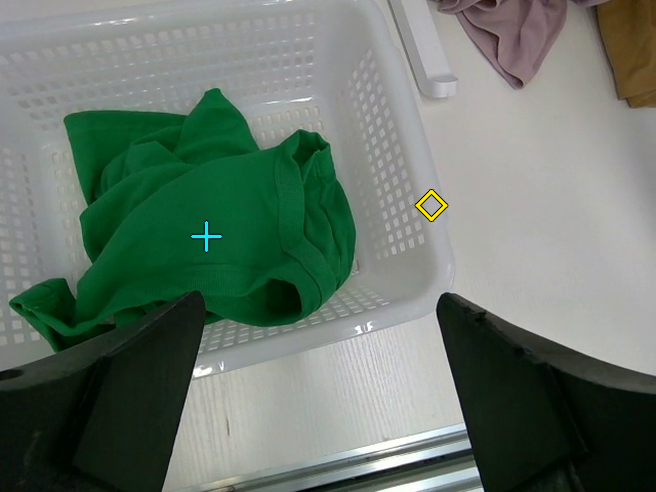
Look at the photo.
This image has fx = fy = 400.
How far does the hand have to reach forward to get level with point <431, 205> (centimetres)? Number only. 13.2
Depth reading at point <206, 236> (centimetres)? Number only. 29.3
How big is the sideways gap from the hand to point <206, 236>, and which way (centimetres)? left by 8.9
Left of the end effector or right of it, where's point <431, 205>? right
